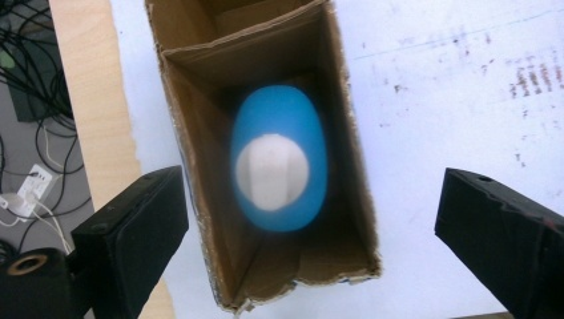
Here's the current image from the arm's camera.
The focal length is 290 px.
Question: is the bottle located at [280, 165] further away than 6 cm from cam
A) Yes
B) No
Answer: A

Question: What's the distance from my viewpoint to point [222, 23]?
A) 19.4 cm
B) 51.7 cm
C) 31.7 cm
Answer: C

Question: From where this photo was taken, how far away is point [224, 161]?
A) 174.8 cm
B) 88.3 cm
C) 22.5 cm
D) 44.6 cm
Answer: C

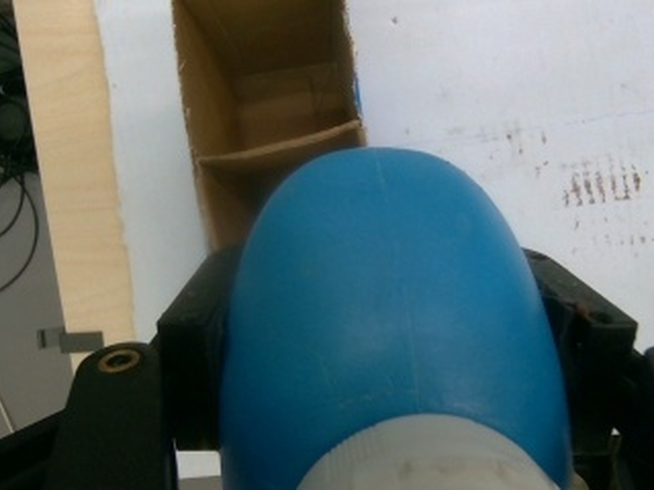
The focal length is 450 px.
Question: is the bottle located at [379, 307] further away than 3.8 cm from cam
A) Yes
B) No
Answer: A

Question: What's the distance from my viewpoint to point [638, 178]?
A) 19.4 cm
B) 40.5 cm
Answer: B

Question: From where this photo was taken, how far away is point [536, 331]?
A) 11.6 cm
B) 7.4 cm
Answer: B

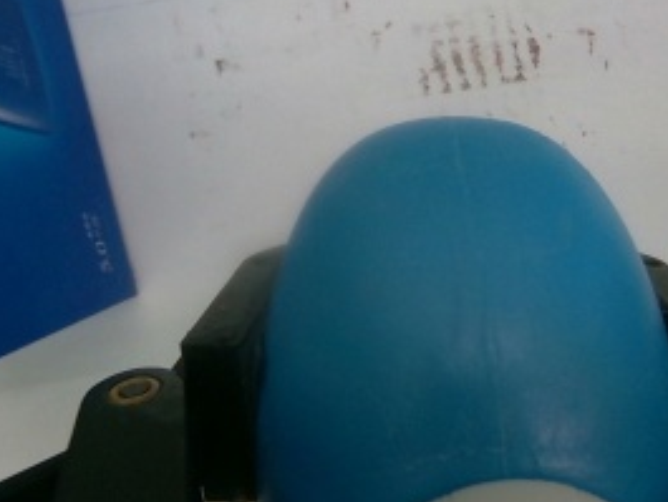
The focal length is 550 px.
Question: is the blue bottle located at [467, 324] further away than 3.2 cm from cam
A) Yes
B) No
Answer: A

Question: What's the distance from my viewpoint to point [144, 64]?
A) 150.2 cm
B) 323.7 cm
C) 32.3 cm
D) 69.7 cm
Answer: C

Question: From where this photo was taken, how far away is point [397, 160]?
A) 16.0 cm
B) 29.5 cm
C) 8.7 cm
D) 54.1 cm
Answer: C

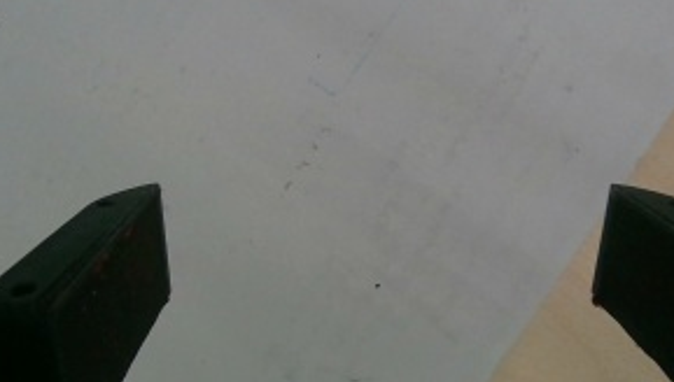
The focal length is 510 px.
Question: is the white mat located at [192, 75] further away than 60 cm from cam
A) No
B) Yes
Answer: A

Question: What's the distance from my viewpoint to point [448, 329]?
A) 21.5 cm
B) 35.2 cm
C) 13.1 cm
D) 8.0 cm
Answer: A

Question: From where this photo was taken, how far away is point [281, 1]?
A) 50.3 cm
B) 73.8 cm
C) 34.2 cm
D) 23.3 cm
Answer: D

